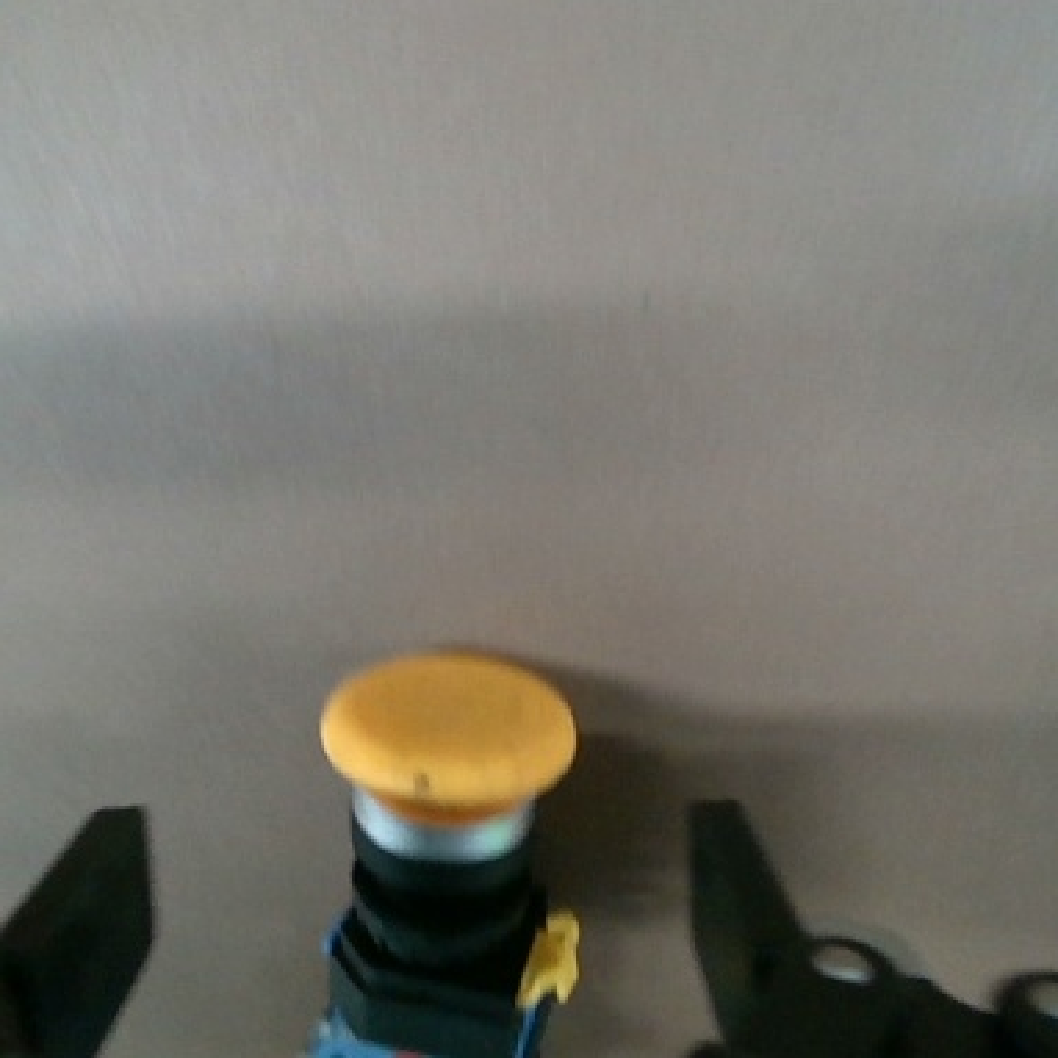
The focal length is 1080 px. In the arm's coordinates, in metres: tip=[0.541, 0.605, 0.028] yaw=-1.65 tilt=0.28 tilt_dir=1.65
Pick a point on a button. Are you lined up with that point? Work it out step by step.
Button: pixel (444, 846)
Where the gripper would land: (420, 834)
Error right in the image ~ 0.008 m
Error up in the image ~ 0.006 m
Image right, in the arm's axes = (cos(yaw), sin(yaw)) = (cos(-1.65), sin(-1.65)) = (-0.079, -0.997)
Image up, in the arm's axes = (-sin(yaw), cos(yaw)) = (0.997, -0.079)
Move = error right * image right + error up * image up = 0.008 * (-0.079, -0.997) + 0.006 * (0.997, -0.079) = (0.005, -0.008) m
Goal = tip + move = (0.541, 0.605) + (0.005, -0.008) = (0.546, 0.597) m
Length of the move = sqrt(0.005**2 + (-0.008)**2) = 0.009 m
Lined up (within 0.02 m)? 0.009 < 0.02, so yes
